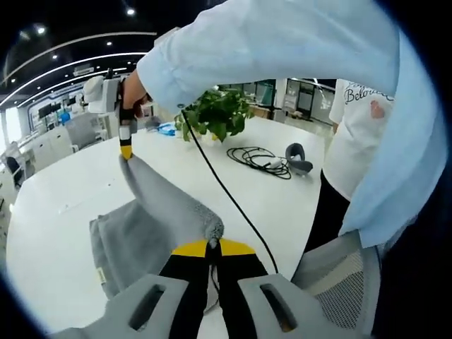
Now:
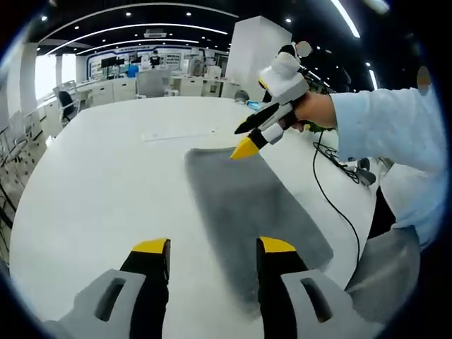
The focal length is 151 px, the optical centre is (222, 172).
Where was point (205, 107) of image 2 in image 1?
[113, 152]
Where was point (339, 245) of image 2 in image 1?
hidden
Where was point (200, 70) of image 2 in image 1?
hidden
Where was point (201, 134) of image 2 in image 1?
[99, 192]
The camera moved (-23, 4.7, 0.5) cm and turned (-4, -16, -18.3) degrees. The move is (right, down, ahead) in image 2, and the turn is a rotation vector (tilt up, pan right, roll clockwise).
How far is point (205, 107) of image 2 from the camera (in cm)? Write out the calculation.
In image 1: (113, 152)
Lens distortion: too large to triangulate
Depth by eye ≈ 75.7 cm
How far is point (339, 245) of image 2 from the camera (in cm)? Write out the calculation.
In image 1: hidden, so can't triangulate
Depth by eye ≈ 22.9 cm
